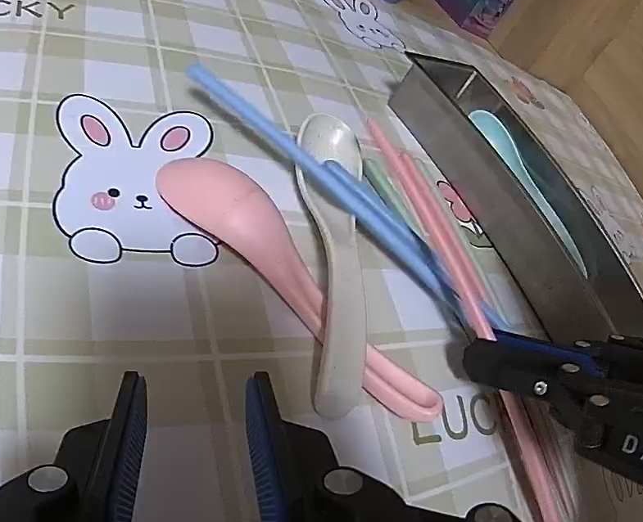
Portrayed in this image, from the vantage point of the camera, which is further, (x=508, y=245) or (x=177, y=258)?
(x=508, y=245)

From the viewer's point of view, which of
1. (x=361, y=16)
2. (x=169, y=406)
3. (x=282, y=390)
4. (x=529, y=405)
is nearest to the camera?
(x=169, y=406)

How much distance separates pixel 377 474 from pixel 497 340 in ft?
0.26

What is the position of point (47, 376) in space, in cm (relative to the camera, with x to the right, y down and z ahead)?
(-8.1, 3.6, 13.4)

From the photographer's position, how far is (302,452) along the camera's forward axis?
91mm

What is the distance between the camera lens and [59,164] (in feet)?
0.58

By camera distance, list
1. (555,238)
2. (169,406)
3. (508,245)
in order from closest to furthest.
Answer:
(169,406) < (555,238) < (508,245)

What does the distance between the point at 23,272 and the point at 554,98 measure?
716 mm

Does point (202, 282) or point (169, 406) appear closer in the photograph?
point (169, 406)

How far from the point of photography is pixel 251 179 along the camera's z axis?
0.686 feet

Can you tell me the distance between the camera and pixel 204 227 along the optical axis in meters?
0.19

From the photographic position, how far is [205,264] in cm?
18.8

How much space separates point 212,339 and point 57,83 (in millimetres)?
143

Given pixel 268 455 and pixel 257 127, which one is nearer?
pixel 268 455

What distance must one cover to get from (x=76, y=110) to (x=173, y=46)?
0.09 meters

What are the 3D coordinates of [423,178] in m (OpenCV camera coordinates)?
(0.061, -0.048, 0.293)

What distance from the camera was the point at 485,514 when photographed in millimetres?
75

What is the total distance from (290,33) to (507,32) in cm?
51.2

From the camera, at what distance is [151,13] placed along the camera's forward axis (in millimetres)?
275

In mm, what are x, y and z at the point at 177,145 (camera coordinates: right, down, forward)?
(-64, -53, 216)

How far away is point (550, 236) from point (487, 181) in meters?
0.05

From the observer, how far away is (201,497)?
5.46 inches

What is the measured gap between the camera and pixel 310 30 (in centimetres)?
35.9
